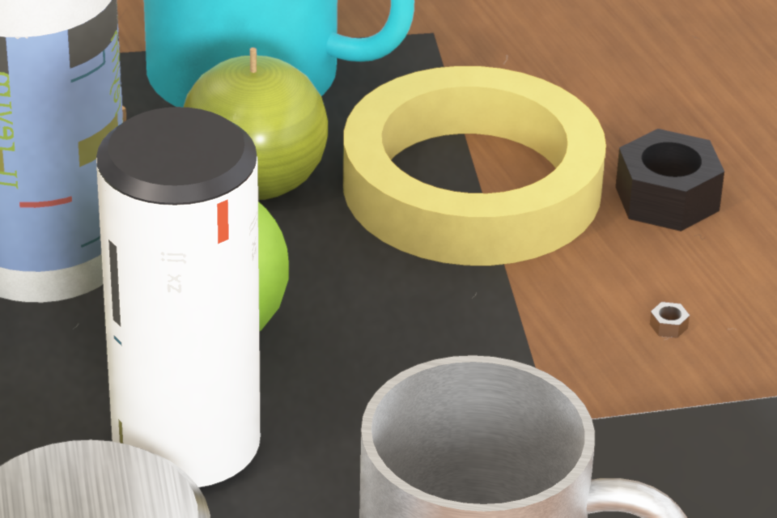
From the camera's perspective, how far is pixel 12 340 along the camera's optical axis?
97.5 cm

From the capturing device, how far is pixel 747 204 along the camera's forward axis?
1.055 meters

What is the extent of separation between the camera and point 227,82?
102.1cm

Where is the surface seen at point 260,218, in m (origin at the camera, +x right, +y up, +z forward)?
(-0.048, 0.015, 0.951)

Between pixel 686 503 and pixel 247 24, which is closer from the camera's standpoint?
pixel 686 503

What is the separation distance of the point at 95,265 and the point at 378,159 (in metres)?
0.124

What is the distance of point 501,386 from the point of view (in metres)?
0.805

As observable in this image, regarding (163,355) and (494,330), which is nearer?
(163,355)

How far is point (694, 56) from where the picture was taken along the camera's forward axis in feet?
3.747

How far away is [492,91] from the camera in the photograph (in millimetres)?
1076

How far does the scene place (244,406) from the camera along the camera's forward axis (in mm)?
897

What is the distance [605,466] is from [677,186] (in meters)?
0.159

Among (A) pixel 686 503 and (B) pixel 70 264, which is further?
(B) pixel 70 264

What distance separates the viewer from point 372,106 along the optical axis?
106.2cm

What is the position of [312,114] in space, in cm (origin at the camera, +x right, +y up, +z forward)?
(-3.1, 5.8, 102.5)

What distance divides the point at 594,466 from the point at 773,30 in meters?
0.320

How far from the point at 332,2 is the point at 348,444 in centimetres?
23.8

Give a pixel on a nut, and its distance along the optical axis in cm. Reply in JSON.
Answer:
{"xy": [669, 180], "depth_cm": 103.2}
